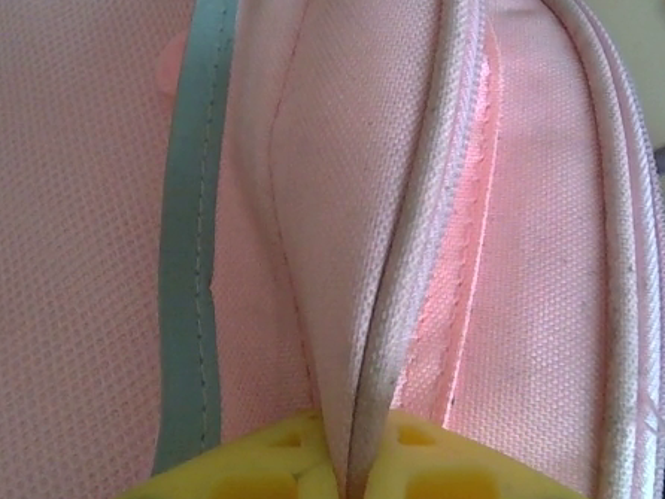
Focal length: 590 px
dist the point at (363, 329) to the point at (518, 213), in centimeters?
~4.3 cm

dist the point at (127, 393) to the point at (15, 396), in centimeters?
~2.4 cm

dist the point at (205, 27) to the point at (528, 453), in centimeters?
~10.2 cm

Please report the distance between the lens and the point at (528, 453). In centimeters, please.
~9.2 cm

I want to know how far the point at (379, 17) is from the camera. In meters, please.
~0.095 m

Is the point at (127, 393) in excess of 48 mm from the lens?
yes

